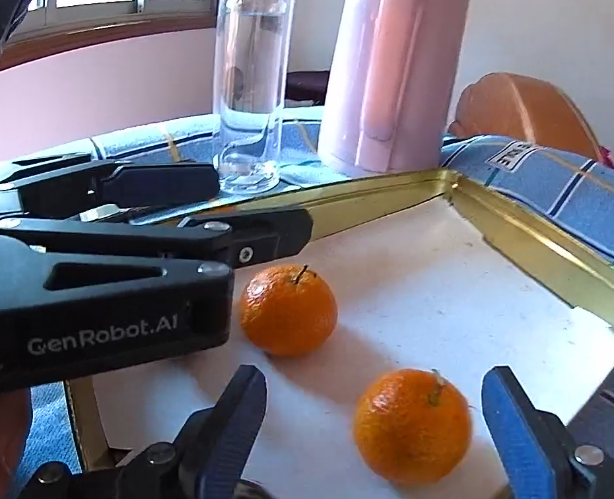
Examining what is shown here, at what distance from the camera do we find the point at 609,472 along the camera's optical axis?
5.5cm

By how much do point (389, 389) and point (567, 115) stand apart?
1.335m

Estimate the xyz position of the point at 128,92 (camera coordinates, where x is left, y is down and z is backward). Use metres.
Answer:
(0.724, -0.616, -1.412)

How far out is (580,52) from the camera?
5.912ft

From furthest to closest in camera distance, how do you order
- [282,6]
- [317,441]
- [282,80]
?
[282,80], [282,6], [317,441]

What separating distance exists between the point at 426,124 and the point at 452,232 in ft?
0.463

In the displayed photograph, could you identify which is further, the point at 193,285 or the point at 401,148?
the point at 401,148

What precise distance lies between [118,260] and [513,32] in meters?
2.528

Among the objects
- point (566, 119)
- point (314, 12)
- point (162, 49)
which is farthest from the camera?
point (314, 12)

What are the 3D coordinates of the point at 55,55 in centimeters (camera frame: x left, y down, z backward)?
(84.3, -62.4, -102.0)

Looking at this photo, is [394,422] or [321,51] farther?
[321,51]

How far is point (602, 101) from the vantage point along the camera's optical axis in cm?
188.8

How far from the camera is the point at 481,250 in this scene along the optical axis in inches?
11.19

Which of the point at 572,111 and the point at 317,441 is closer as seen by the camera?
the point at 317,441

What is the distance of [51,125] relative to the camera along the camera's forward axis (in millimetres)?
1142

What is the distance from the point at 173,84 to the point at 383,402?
1812 mm

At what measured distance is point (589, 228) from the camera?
312 mm

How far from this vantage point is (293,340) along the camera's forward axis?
186 millimetres

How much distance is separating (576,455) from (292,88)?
209.4 cm

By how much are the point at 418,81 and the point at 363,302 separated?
0.758 ft

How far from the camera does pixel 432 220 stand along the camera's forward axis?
307 millimetres

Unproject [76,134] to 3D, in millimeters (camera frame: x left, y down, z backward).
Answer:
(846, -415, -1259)

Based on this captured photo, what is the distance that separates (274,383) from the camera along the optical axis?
183 millimetres
